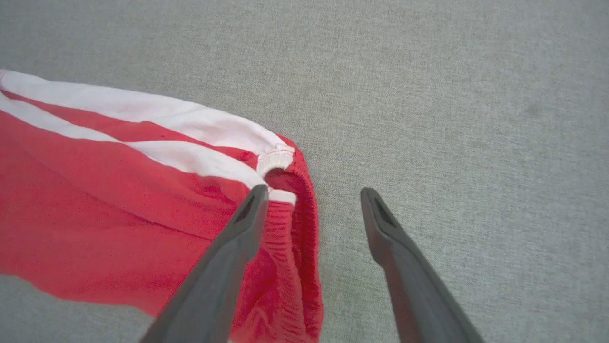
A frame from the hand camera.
1. Depth to the surface at (129,145), please.
6.3 inches
2. What's the distance to the surface at (485,278) from the camera position?
5.5 inches
3. In the actual world, the surface at (283,173) is how far from the surface at (134,87)?
5.8 inches
